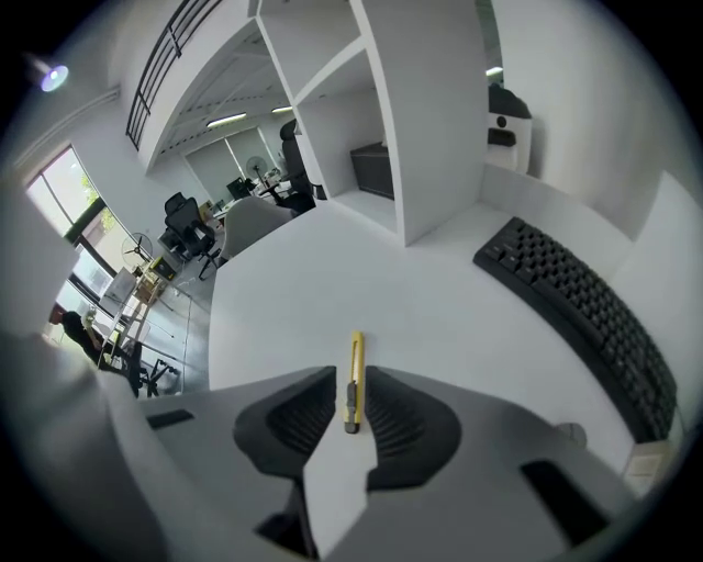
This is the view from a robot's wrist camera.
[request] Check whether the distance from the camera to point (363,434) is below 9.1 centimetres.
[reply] No
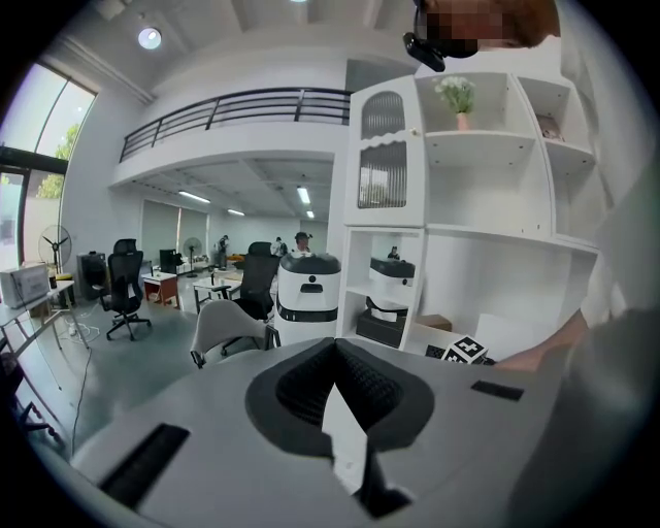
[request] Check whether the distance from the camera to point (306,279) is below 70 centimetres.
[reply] No
